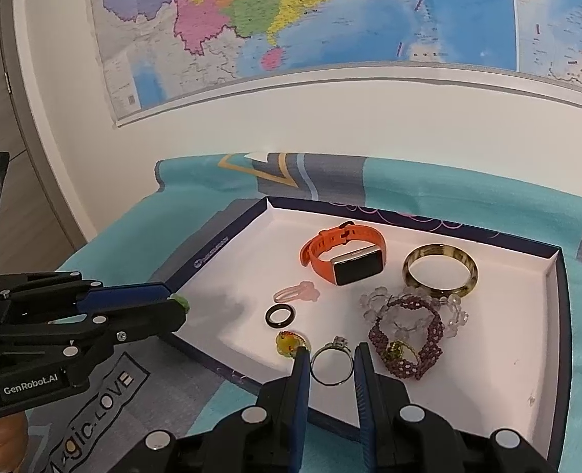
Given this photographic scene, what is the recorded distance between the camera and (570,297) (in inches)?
6.76

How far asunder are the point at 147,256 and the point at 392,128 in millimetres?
325

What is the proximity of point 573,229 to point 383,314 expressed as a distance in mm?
226

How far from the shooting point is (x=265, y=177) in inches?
17.37

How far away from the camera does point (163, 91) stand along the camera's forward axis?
498 mm

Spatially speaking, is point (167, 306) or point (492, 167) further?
point (492, 167)

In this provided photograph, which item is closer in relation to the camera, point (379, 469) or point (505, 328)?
point (379, 469)

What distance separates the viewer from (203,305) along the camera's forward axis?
26.5 cm

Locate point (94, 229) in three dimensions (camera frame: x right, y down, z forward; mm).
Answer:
(-919, -62, 1258)

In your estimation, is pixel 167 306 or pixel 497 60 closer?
pixel 167 306

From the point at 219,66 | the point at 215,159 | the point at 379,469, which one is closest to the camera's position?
the point at 379,469

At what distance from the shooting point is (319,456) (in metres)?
0.14

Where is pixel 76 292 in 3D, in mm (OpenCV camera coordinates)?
(-133, 28, 157)

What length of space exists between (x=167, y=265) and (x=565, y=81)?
1.476 feet

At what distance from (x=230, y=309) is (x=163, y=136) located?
0.46 m

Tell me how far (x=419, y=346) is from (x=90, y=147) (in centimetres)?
103.6

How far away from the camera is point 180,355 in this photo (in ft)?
0.74

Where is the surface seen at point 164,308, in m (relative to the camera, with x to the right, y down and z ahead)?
(-0.067, 0.036, 0.153)

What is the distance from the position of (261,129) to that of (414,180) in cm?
22.4

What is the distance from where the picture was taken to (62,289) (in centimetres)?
15.2

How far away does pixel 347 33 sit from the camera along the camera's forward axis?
28.4 cm

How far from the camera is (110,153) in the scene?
2.463ft

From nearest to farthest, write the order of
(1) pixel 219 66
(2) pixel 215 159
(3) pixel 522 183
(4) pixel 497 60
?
(4) pixel 497 60 → (3) pixel 522 183 → (1) pixel 219 66 → (2) pixel 215 159
